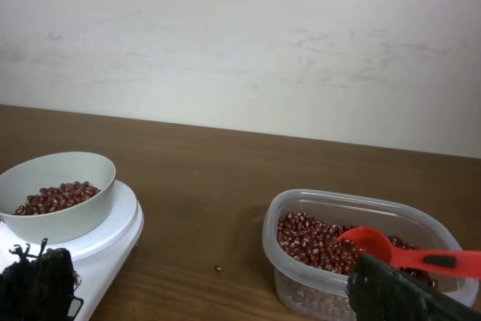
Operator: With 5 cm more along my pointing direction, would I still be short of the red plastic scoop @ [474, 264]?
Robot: yes
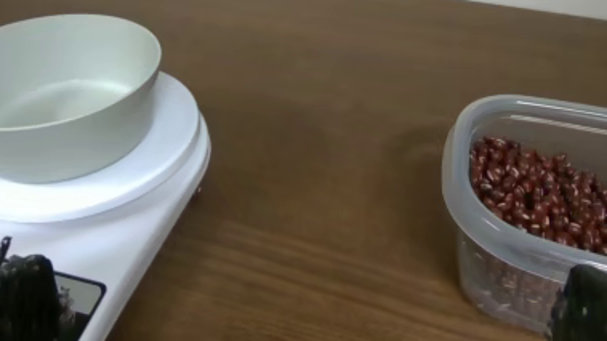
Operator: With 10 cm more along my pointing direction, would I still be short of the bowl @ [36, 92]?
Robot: yes
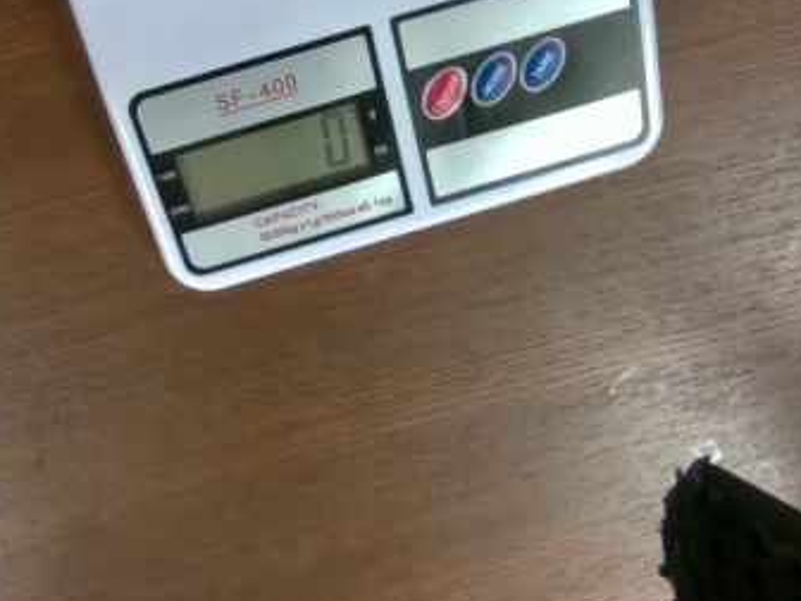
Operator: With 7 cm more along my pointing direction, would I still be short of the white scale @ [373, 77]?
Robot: yes
